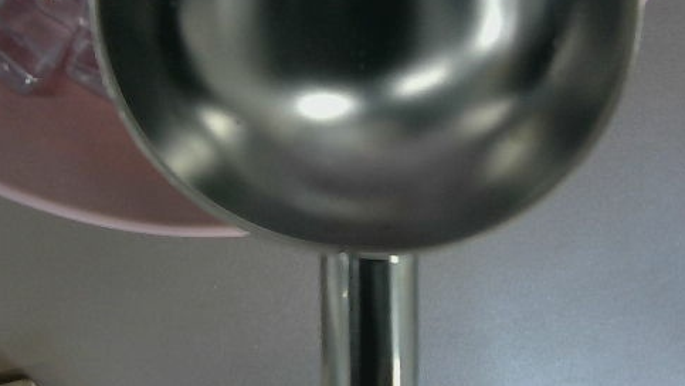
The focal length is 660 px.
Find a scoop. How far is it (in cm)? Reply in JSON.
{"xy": [366, 9], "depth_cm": 12.7}
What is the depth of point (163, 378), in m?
0.342
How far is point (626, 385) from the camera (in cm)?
38.8
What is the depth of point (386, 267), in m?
0.113
